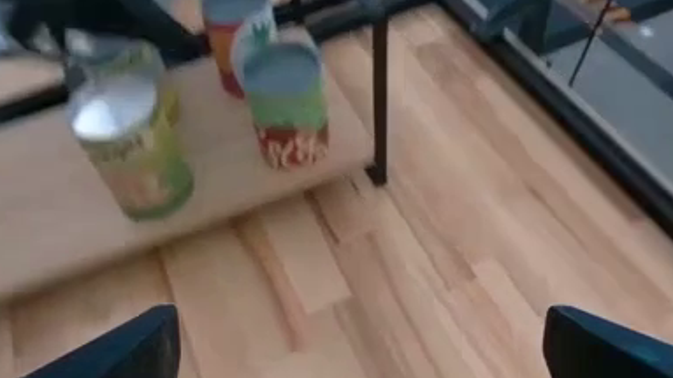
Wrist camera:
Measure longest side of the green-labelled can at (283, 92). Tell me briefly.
I'd put the green-labelled can at (283, 92) at 99mm.
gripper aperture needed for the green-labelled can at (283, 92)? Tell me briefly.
Something like 56mm.
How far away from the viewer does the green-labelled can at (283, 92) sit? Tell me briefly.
It's roughly 422mm from the lens.
